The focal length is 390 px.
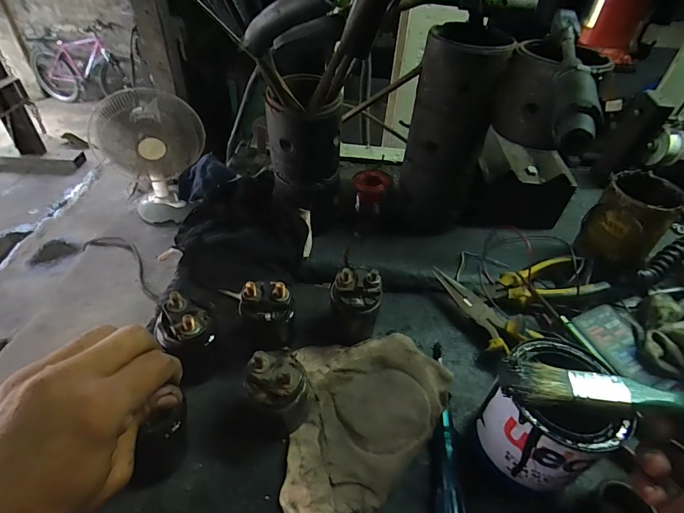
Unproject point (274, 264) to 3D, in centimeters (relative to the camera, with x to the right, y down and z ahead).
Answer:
(-8.1, 1.0, 46.5)

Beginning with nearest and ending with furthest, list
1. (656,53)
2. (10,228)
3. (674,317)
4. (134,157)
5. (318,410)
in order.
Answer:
(318,410) < (674,317) < (656,53) < (134,157) < (10,228)

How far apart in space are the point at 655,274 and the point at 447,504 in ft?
1.235

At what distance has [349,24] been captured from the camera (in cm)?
32.8

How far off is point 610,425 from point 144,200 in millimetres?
2088

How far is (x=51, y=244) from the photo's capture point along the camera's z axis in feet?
6.922

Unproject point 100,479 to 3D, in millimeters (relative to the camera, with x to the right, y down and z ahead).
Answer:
(-122, 112, 196)

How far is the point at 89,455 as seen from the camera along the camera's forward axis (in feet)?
0.623

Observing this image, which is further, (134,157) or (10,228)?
(10,228)

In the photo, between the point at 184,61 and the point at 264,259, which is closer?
the point at 264,259

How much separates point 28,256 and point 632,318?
8.495 ft

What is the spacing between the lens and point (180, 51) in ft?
5.440

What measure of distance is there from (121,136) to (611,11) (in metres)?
1.581

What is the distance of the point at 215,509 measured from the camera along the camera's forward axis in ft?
0.983

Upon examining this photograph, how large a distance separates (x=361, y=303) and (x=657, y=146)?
1.753 feet

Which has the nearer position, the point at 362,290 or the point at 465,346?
the point at 362,290

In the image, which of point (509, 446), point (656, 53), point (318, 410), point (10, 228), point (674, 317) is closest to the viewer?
point (509, 446)

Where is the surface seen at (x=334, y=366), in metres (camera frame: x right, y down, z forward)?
(-0.007, 0.108, 0.383)

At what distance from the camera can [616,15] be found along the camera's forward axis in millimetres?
722

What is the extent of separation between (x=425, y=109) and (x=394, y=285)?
0.693 feet

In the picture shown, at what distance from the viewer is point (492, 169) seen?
0.501 meters

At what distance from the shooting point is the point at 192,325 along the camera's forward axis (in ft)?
1.016

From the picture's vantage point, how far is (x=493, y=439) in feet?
0.984
